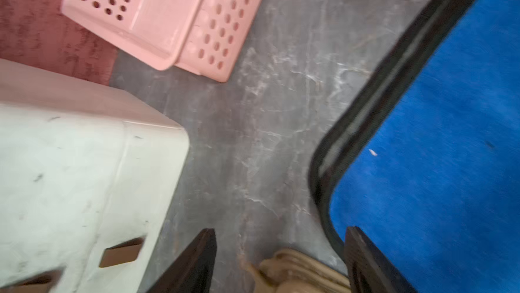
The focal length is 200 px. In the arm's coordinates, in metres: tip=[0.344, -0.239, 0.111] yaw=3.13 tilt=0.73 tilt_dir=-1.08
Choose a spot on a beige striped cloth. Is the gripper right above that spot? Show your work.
Beige striped cloth: at (299, 280)
Where the gripper would land: (322, 197)
Gap right in the picture ≈ -0.019 m
Gap up in the picture ≈ -0.062 m
Picture right, in the arm's axes = (cos(yaw), sin(yaw)) = (cos(3.13), sin(3.13)) = (-1.000, 0.012)
Picture up, in the arm's axes = (-sin(yaw), cos(yaw)) = (-0.012, -1.000)
Move = gap right * picture right + gap up * picture up = -0.019 * (-1.000, 0.012) + (-0.062) * (-0.012, -1.000) = (0.020, 0.062) m
New position = tip + move = (0.344, -0.239) + (0.020, 0.062) = (0.364, -0.177) m
Length of the move = sqrt(0.020^2 + 0.062^2) = 0.065 m
Lined up (within 0.02 m)? 0.065 >= 0.02, so no
